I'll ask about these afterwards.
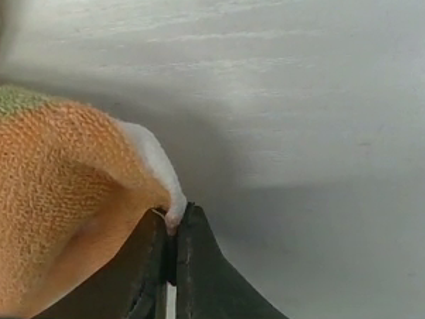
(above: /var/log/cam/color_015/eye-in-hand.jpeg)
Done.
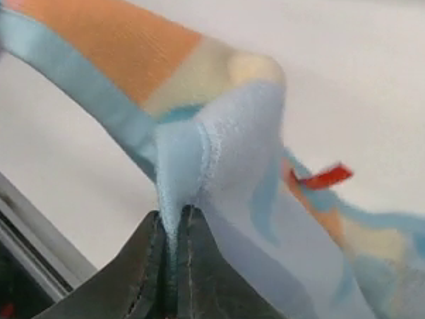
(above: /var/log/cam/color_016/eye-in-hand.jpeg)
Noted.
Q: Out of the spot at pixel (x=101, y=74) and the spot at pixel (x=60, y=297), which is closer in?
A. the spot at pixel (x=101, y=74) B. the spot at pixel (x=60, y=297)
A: A
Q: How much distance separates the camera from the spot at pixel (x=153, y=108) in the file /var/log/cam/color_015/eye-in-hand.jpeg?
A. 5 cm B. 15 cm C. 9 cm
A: B
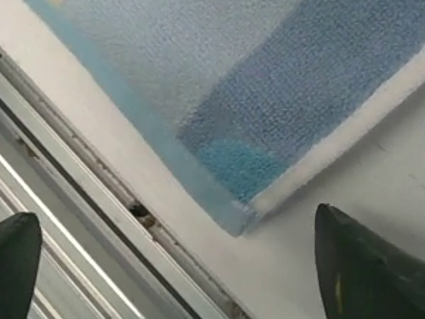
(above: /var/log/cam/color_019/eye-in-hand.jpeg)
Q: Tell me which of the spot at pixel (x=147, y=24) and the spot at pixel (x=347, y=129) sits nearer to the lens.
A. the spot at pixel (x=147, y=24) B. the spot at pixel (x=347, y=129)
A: B
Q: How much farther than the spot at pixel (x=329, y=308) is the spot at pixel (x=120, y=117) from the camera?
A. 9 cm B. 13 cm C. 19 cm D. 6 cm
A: D
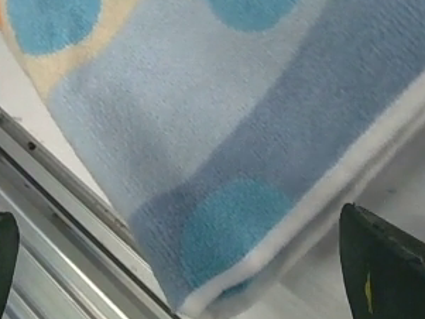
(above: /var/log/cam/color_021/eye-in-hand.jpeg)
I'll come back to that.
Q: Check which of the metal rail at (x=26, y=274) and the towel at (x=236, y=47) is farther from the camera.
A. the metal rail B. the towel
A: A
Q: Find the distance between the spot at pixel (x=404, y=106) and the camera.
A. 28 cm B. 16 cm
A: B
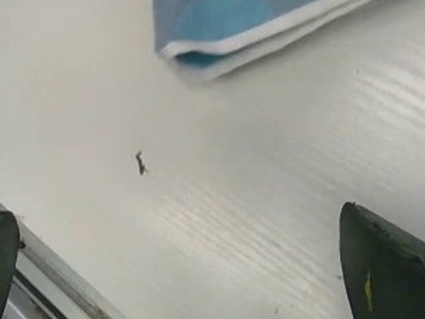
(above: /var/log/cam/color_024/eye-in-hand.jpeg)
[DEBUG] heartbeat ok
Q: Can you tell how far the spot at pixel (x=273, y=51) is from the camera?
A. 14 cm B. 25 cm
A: B
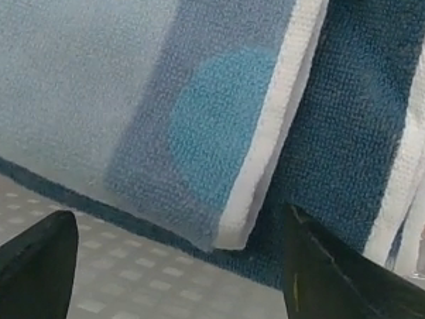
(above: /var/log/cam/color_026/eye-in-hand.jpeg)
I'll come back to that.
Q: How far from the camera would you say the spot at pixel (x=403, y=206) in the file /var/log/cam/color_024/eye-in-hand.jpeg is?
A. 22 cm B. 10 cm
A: A
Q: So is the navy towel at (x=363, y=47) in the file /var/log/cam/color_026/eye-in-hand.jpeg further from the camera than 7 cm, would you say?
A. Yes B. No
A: A
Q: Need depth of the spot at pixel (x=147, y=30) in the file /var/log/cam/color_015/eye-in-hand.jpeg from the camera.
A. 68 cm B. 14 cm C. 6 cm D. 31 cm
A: B
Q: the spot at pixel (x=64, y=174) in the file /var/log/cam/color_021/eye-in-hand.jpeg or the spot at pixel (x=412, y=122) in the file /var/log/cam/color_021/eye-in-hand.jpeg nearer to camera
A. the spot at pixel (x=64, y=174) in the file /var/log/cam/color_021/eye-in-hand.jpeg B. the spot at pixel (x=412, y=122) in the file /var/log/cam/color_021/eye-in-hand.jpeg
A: B
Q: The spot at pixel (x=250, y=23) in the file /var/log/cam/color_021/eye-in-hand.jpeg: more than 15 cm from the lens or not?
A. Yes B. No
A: A
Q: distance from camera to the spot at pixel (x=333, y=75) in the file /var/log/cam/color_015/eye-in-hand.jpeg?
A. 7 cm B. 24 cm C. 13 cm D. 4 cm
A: C
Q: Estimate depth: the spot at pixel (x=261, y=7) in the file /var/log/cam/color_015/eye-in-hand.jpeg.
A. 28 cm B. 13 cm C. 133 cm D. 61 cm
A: B
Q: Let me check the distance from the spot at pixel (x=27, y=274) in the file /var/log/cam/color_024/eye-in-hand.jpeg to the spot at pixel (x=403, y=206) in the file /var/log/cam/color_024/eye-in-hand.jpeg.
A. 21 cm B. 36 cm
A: A
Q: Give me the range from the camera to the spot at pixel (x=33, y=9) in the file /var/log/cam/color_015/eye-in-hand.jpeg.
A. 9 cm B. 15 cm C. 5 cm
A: B
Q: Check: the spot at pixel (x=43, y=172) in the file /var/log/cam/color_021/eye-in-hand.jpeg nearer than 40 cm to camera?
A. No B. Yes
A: B
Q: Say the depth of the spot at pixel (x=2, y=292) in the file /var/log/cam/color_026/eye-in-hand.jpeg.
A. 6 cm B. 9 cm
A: B
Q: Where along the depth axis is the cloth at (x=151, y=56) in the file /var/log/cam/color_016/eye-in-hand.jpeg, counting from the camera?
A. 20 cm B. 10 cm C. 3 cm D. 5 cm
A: A
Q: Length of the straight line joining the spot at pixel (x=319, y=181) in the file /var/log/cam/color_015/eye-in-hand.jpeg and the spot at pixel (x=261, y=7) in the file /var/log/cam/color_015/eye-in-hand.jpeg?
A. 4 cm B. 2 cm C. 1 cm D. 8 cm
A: A
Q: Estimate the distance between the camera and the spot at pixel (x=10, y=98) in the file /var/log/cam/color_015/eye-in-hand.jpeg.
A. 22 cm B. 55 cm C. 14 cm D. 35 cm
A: C
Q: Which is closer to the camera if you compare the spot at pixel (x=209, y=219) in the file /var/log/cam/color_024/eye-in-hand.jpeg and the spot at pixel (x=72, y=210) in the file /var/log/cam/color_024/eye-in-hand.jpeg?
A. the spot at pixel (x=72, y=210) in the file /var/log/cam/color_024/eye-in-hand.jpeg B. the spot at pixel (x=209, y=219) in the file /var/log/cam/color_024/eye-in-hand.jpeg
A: B
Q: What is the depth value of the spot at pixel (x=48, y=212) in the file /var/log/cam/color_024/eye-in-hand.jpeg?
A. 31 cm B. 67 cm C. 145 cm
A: A
